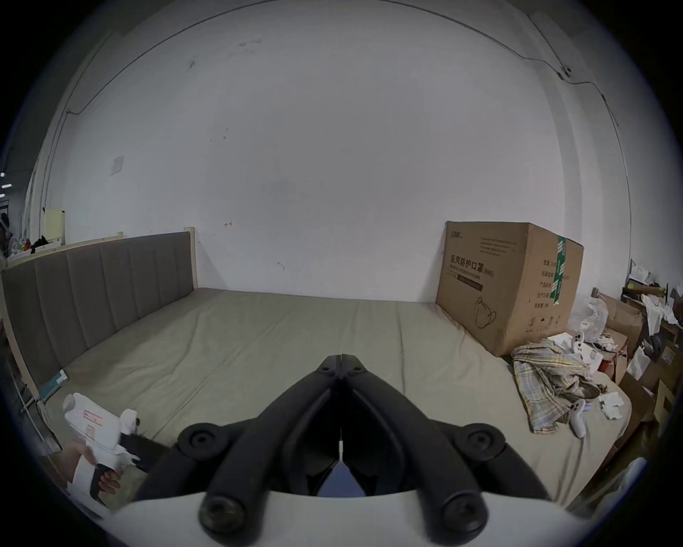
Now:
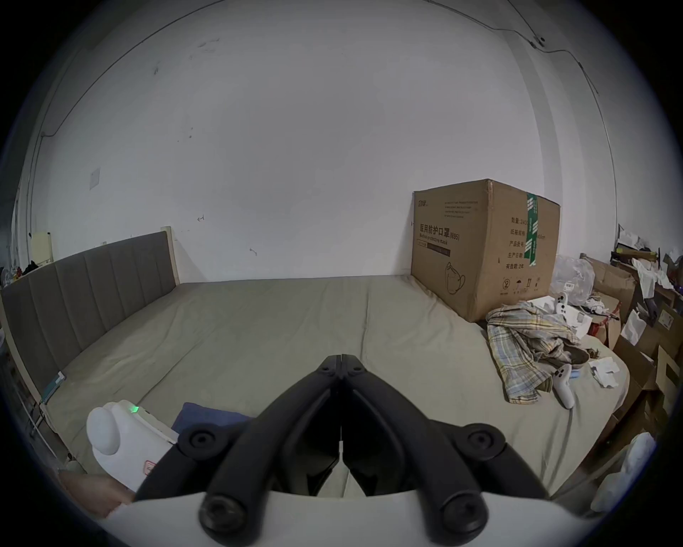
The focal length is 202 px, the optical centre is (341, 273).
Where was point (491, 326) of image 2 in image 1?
[517, 362]
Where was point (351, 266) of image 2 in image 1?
[380, 291]
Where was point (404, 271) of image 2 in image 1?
[430, 299]
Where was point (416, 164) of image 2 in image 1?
[451, 194]
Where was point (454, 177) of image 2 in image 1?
[485, 210]
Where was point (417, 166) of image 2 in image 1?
[452, 196]
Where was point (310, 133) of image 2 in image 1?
[351, 151]
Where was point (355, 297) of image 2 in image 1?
[387, 325]
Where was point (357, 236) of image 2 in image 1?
[388, 261]
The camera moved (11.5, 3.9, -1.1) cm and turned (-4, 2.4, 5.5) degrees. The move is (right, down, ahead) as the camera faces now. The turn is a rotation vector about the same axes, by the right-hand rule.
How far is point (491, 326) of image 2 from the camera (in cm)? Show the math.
Same point in image 1: (517, 362)
Lens distortion: too large to triangulate
Depth by eye ≈ 51.4 cm
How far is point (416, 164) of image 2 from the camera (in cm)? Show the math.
Same point in image 1: (451, 194)
Lens distortion: too large to triangulate
Depth by eye ≈ 100.5 cm
